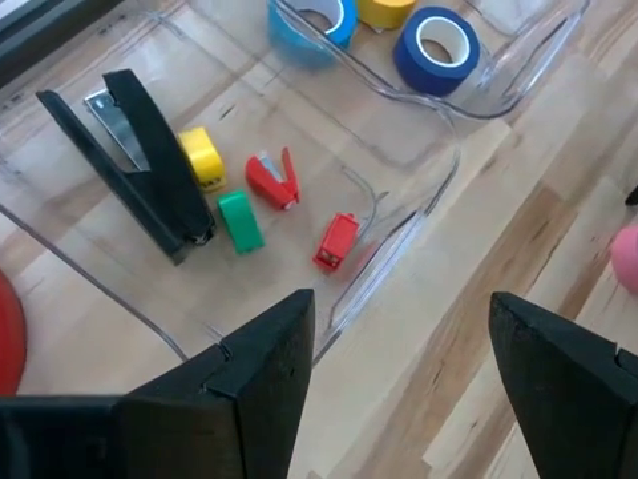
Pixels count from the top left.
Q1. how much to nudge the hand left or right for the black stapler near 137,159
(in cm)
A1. Left: 14.7 centimetres.

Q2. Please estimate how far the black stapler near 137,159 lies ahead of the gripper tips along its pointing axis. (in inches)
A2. About 6.3 inches.

